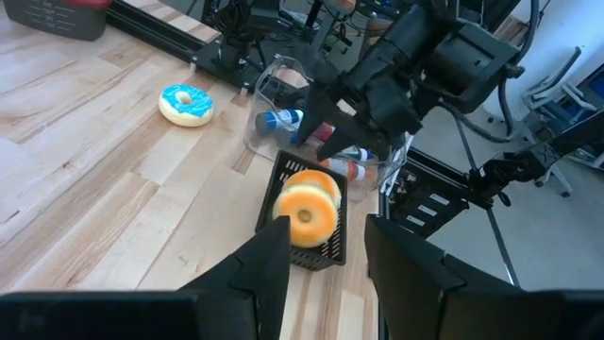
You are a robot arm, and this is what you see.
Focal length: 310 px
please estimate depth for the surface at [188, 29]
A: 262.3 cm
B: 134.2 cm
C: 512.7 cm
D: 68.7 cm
D
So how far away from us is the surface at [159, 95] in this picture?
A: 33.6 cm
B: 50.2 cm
B
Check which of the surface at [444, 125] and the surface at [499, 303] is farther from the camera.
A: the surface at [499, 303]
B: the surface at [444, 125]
B
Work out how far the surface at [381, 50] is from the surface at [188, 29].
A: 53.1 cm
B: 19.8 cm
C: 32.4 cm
A
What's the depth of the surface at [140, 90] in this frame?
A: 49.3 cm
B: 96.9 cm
A
